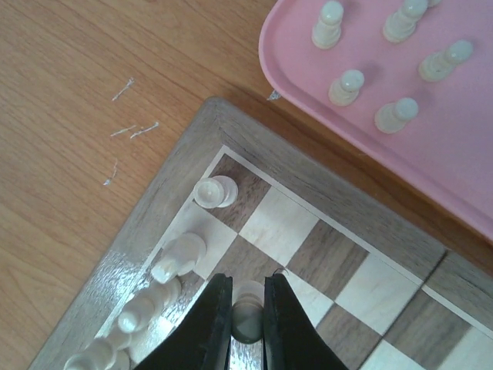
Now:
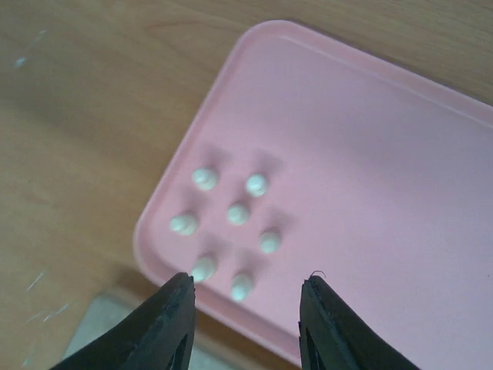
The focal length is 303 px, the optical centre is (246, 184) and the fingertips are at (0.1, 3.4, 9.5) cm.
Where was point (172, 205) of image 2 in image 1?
[309, 5]
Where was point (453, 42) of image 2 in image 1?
out of view
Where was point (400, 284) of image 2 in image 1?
out of view
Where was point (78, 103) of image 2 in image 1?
out of view
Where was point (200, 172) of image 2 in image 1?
out of view
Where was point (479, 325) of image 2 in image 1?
out of view
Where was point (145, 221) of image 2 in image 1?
[273, 23]
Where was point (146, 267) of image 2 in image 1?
[269, 75]
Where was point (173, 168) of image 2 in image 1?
out of view
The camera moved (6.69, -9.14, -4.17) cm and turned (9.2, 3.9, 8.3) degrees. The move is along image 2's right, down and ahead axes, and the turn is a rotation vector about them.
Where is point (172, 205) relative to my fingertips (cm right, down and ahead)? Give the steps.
In image 1: (309, 5)
Lens distortion: small
Without the rotation = (309, 5) rotated by (-9.2, -3.9, -8.3) degrees = (263, 62)
Parallax in y = 62 - 205 = -143 px
Pixels from centre = 62 - 184 = -122 px
Depth = (focal length * move down - pixels from centre * move ahead) / parallax = (303 * (-9.14) - (-122) * (-4.17)) / (-143) = (-2769.42 - 508.74) / (-143) = -3278.16 / (-143) = 22.9 cm
Right of the camera = (x - centre x) * depth / focal length = (172 - 246) * 22.9 / 303 = -5.6 cm
Down from the camera = (y - centre y) * depth / focal length = (205 - 184) * 22.9 / 303 = 1.6 cm
Offset = (right, down, depth) - fingertips = (-5.6, 1.6, 22.9) - (0.1, 3.4, 9.5) = (-5.7, -1.8, 13.4) cm
Between the fingers? no
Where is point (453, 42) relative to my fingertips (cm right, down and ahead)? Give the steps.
In image 1: out of view, so can't triangulate
Depth: about 23.4 cm
Right of the camera: about 16.2 cm
Down from the camera: about -11.2 cm
Offset = (right, down, depth) - fingertips = (16.2, -11.2, 23.4) - (0.1, 3.4, 9.5) = (16.1, -14.6, 13.9) cm
Between the fingers? no
